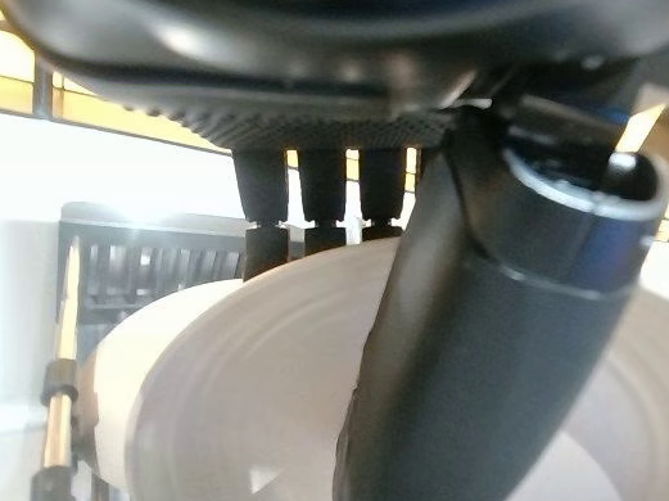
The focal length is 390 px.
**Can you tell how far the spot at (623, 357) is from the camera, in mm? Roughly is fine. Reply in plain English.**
Looks like 109mm.

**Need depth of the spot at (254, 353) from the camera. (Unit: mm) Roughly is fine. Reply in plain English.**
The depth is 116mm.

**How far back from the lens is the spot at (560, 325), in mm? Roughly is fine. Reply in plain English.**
Depth: 53mm.

